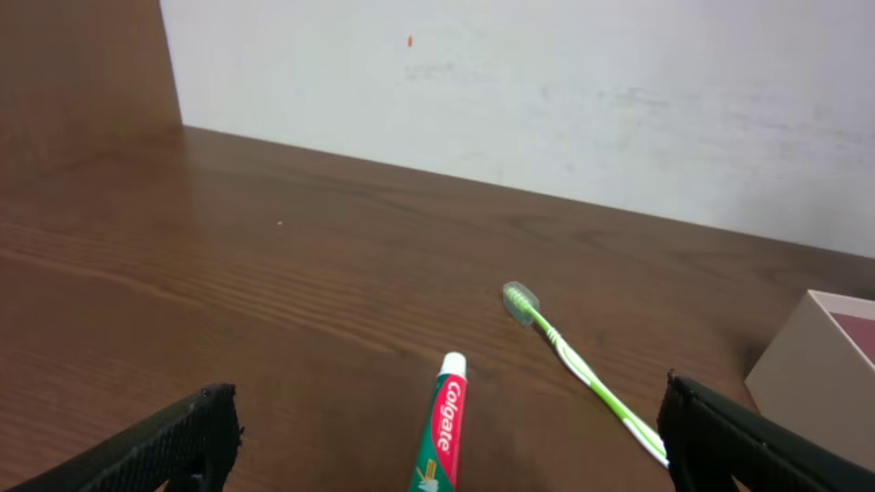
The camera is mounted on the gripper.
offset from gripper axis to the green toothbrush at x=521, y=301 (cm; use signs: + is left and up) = -6.6, -12.9
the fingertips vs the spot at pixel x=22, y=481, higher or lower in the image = higher
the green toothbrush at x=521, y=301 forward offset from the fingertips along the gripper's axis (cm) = 23.9
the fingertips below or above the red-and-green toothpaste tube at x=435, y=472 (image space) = above
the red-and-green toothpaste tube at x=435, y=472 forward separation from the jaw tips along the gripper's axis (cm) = 8.8
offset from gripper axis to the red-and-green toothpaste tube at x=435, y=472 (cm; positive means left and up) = 0.2, -13.9
